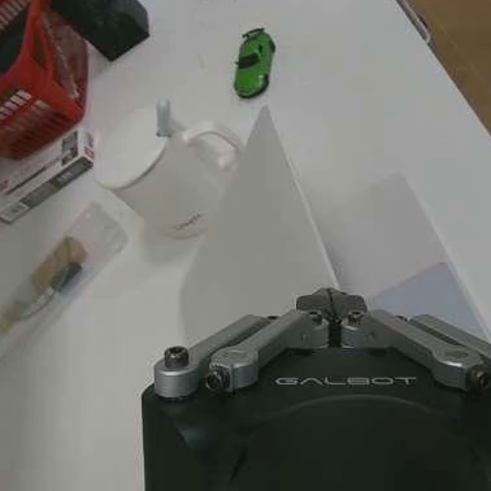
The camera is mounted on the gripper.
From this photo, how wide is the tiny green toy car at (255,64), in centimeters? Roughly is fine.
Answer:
4 centimeters
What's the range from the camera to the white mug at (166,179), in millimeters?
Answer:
424 millimeters
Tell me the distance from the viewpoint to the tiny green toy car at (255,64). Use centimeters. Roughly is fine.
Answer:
53 centimeters
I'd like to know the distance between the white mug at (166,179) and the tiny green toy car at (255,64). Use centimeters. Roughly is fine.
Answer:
17 centimeters
